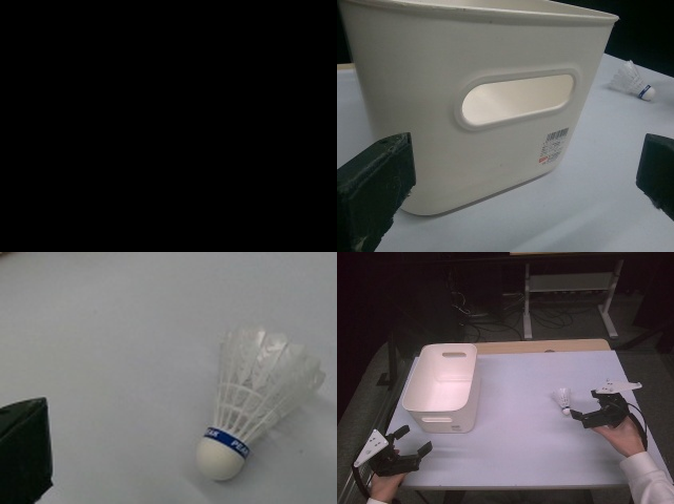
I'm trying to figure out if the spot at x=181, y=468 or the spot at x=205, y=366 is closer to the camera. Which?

the spot at x=181, y=468

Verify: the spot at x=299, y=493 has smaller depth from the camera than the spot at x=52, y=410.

yes

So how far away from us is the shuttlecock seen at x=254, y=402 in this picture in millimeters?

approximately 178 millimetres

